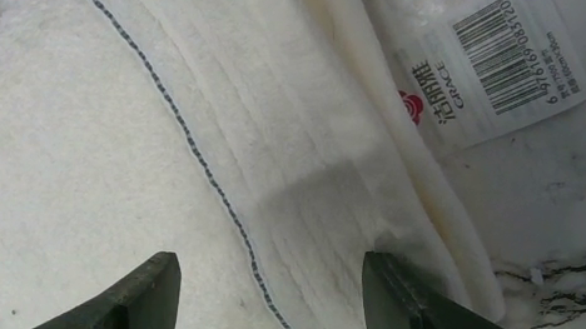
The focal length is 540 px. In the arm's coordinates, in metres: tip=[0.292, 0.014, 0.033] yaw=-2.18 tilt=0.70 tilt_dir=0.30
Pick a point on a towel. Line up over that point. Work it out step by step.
Towel: at (162, 121)
Going straight down, the gripper lands at: (303, 236)
Offset right in the picture ~ -0.051 m
Offset up in the picture ~ 0.026 m
Picture right, in the arm's axes = (cos(yaw), sin(yaw)) = (cos(-2.18), sin(-2.18)) = (-0.572, -0.820)
Picture up, in the arm's axes = (-sin(yaw), cos(yaw)) = (0.820, -0.572)
Move = offset right * picture right + offset up * picture up = -0.051 * (-0.572, -0.820) + 0.026 * (0.820, -0.572) = (0.050, 0.027) m
New position = tip + move = (0.292, 0.014) + (0.050, 0.027) = (0.342, 0.041) m
Length of the move = sqrt(0.050**2 + 0.027**2) = 0.057 m
Lined up before moving (within 0.02 m)? 0.057 >= 0.02, so no
